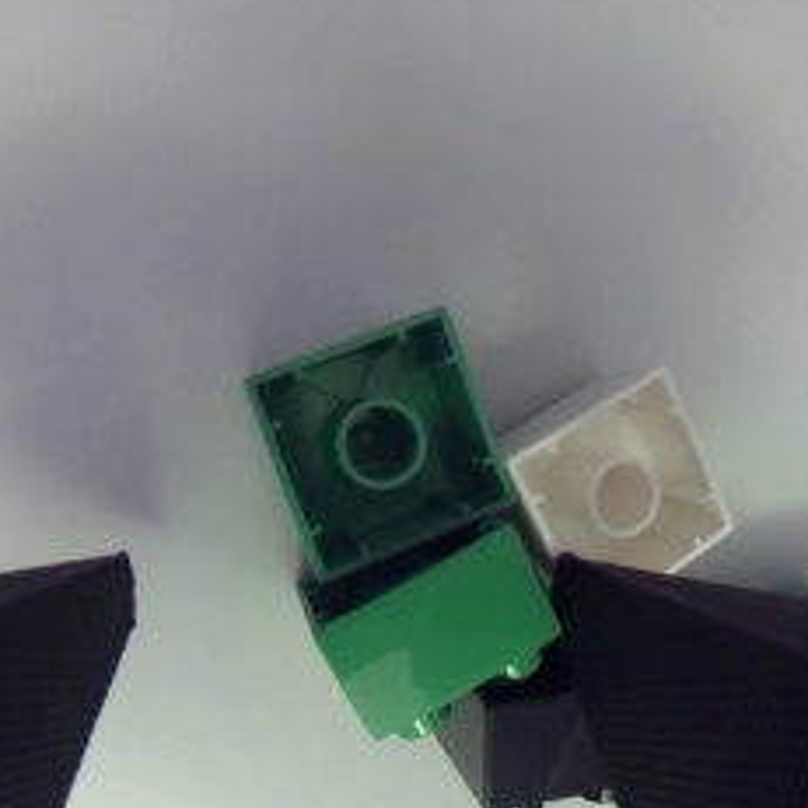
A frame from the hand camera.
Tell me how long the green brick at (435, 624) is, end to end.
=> 1.3 inches
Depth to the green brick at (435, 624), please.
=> 4.1 inches
